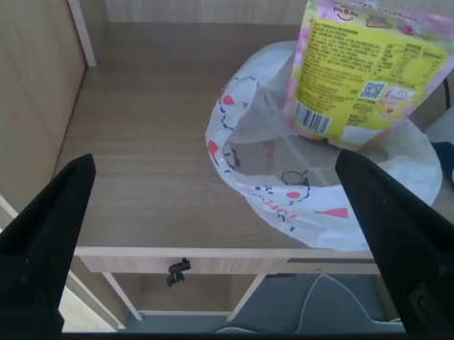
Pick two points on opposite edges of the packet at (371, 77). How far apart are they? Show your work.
Actual size ~ 16.3 cm
Edges: (294, 61), (433, 90)
Size in the image = sqrt((433 - 294)**2 + (90 - 61)**2) = 142 px
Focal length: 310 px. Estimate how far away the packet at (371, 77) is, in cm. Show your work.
Depth = focal length * actual size / size in the image = 310 * 16.3 / 142 = 35.6 cm
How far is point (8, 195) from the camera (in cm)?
31.2
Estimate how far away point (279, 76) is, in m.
0.445
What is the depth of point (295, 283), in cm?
103.7
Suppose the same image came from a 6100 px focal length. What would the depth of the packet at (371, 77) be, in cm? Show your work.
Depth = focal length * actual size / size in the image = 6100 * 16.3 / 142 = 700.2 cm
